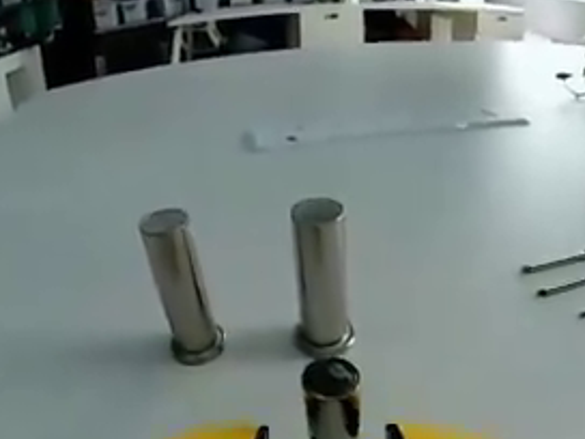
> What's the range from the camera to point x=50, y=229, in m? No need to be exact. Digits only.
0.31
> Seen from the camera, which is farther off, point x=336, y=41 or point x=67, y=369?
point x=336, y=41
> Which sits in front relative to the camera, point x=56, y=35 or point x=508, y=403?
point x=508, y=403
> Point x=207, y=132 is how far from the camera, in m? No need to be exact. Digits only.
0.47
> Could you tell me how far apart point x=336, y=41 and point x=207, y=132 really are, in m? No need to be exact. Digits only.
2.55
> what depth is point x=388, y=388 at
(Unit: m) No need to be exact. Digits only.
0.17
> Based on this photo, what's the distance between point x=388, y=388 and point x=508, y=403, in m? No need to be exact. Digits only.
0.05
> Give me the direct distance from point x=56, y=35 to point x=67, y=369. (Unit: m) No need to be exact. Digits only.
4.22
